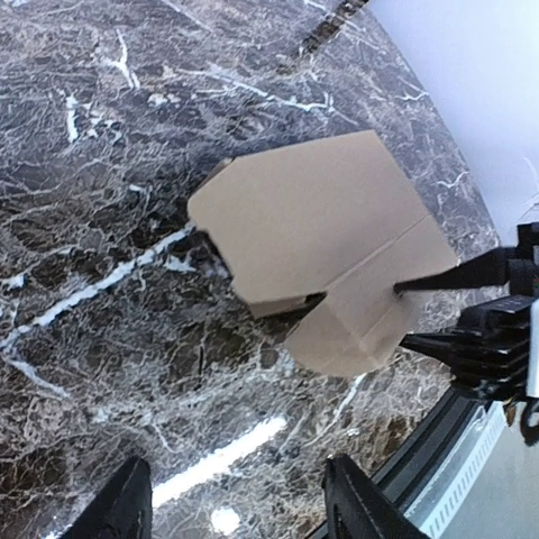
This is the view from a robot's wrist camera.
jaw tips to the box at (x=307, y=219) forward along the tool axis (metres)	0.152
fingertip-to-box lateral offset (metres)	right 0.039
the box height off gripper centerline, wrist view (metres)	up 0.025
